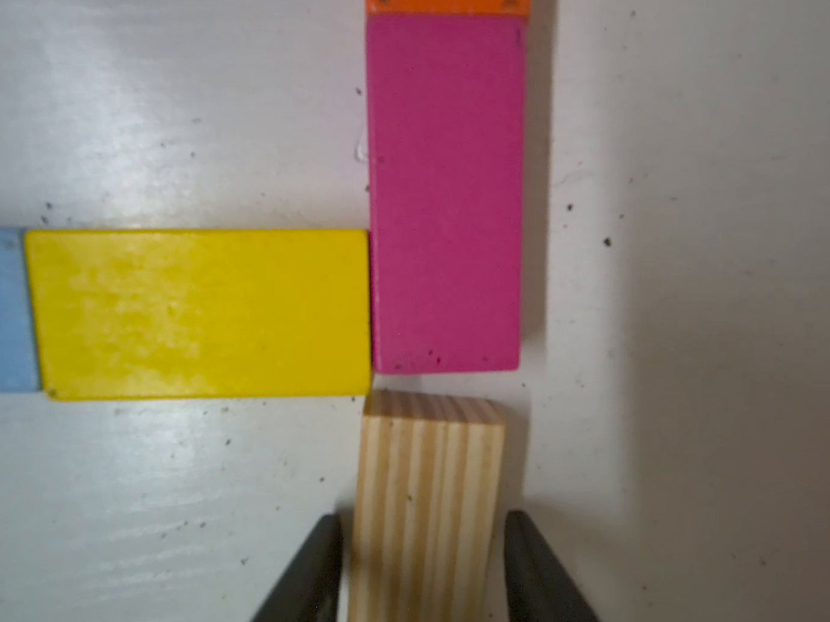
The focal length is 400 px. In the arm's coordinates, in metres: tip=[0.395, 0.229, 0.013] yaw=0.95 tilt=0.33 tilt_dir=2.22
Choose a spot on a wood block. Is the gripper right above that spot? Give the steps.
Wood block: pixel (427, 455)
Spot straight below the gripper: (421, 539)
Offset right in the picture ~ 0.000 m
Offset up in the picture ~ 0.023 m
Picture right, in the arm's axes = (cos(yaw), sin(yaw)) = (cos(0.95), sin(0.95)) = (0.582, 0.813)
Picture up, in the arm's axes = (-sin(yaw), cos(yaw)) = (-0.813, 0.582)
Move = offset right * picture right + offset up * picture up = 0.000 * (0.582, 0.813) + 0.023 * (-0.813, 0.582) = (-0.019, 0.013) m
New position = tip + move = (0.395, 0.229) + (-0.019, 0.013) = (0.376, 0.242) m
Length of the move = sqrt((-0.019)**2 + 0.013**2) = 0.023 m
Lined up (within 0.02 m)? 0.023 >= 0.02, so no
